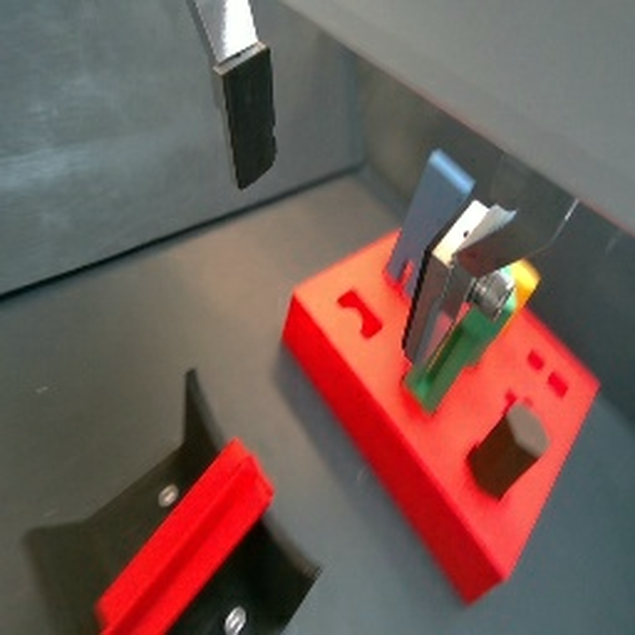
**So is the spot at pixel 204,440 further from the camera than 10cm, would you say? (yes/no)**
yes

**How far is the spot at pixel 93,21 from where the picture was taken in cm? A rough figure will do.**
36

**What distance is the spot at pixel 323,239 from the camera at in cm? A rough figure will do.**
48

**How much distance separates the camera from the spot at pixel 383,385 in cm? A rough figure will do.**
32

**Is the spot at pixel 338,147 further back in the scene than the spot at pixel 420,405? (yes/no)**
yes

